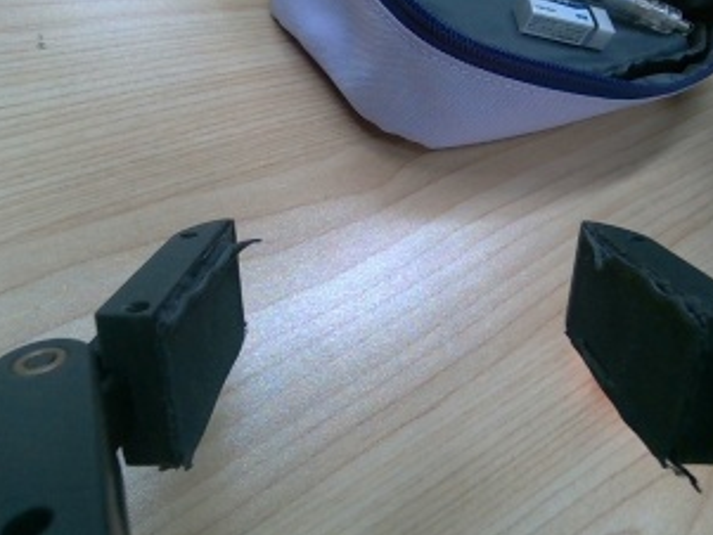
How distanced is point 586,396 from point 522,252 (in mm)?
50

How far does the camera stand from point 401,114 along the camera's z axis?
162 mm

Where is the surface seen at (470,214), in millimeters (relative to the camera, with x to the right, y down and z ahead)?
(38, -18, 172)

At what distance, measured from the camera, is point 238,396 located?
0.408 feet

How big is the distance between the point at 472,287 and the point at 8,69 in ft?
0.501

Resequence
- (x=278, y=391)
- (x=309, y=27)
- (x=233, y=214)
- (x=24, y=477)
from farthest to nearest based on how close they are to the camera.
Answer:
1. (x=309, y=27)
2. (x=233, y=214)
3. (x=278, y=391)
4. (x=24, y=477)

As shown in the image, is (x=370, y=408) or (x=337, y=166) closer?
(x=370, y=408)

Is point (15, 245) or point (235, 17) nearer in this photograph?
point (15, 245)

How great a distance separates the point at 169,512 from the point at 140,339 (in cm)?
5.9

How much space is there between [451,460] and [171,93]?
0.451ft

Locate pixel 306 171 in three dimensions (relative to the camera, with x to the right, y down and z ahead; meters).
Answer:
(-0.016, -0.030, 0.163)

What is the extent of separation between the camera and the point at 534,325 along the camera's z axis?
15.6 cm

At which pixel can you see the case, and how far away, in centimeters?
[465,86], 15.0 centimeters

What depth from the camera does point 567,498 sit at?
0.132 m

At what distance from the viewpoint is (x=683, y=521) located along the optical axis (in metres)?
0.137

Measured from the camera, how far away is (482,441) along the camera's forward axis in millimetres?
134

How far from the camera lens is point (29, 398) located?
0.206ft

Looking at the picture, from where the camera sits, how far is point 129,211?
141mm
